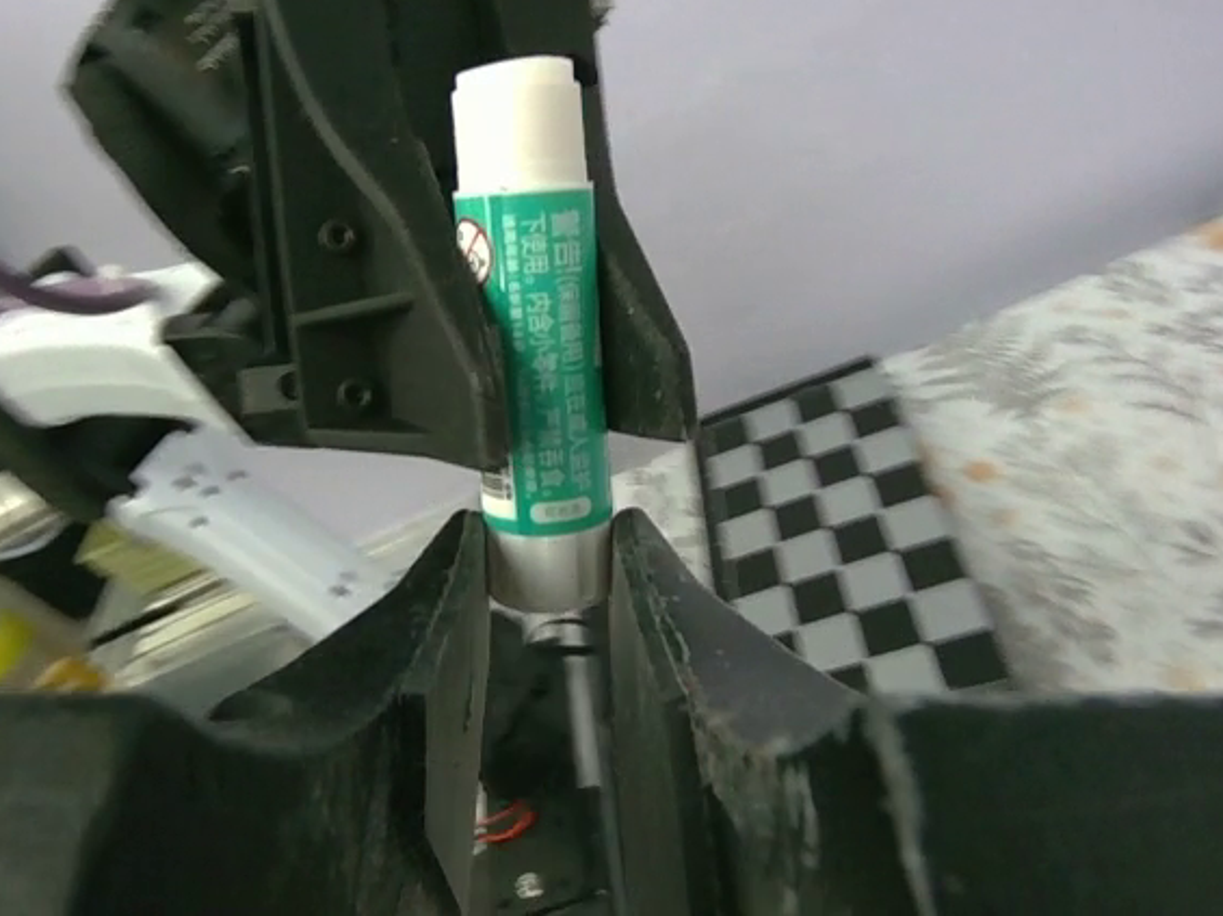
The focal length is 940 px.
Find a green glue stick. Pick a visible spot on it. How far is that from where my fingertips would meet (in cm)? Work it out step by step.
Where the fingertips would meet: at (551, 522), depth ≈ 14.9 cm
Green glue stick: at (518, 113), depth ≈ 12.1 cm
Forward = object depth − fingertip depth = 12.1 − 14.9 = -2.8 cm
Right of the fingertips ≈ -0.4 cm
Down from the fingertips ≈ -5.6 cm
Total distance = √(forward² + right² + down²) = √((-2.8)² + (-0.4)² + (-5.6)²) = 6.3 cm
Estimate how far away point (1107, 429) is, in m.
0.627
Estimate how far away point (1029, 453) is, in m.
0.640
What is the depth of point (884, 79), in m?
0.692
